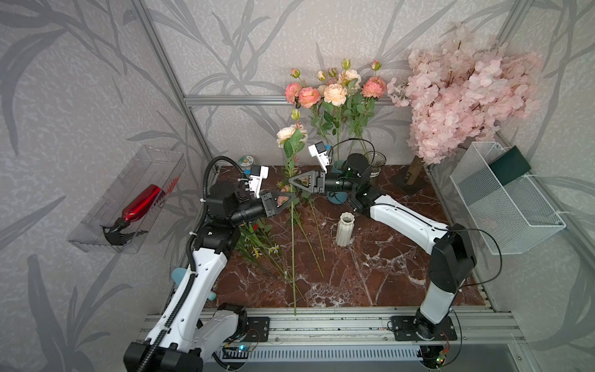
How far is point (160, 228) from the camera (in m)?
0.855
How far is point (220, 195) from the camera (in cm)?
51.1
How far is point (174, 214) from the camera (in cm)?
93.4
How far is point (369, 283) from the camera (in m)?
0.850
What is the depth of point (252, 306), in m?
0.798
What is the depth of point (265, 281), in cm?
85.2
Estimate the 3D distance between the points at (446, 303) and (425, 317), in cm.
12.0
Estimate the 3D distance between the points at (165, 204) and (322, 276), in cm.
58.8
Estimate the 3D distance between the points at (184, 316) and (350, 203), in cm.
44.1
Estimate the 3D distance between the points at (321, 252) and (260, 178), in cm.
45.9
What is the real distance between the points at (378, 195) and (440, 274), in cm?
22.9
